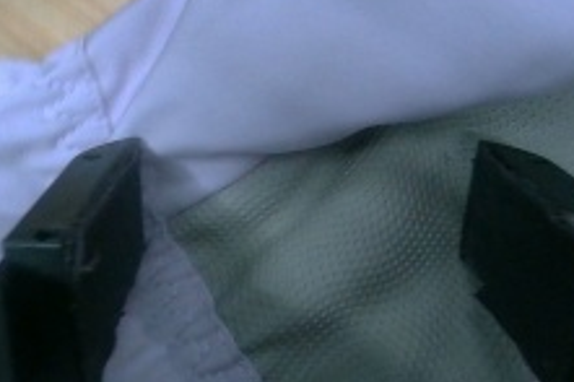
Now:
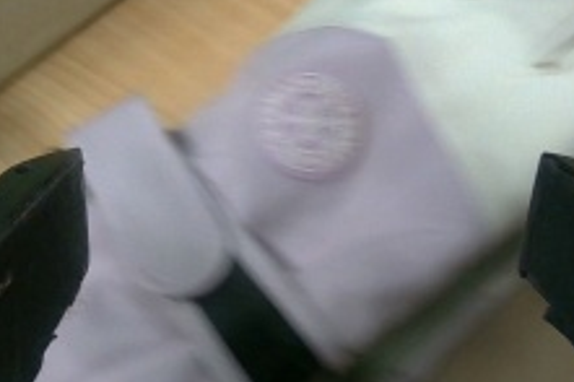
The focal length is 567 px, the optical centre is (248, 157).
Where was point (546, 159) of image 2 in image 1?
on the gripper
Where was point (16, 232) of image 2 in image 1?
on the gripper
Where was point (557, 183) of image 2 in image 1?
on the gripper
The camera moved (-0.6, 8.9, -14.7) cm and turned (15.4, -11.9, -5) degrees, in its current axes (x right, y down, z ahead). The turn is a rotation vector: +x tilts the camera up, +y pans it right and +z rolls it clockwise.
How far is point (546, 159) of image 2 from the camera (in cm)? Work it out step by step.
Match in image 1: it moves with the camera, so can't triangulate
Depth ≈ 8.9 cm
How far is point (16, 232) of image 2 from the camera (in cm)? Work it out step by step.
Match in image 1: it moves with the camera, so can't triangulate
Depth ≈ 7.2 cm
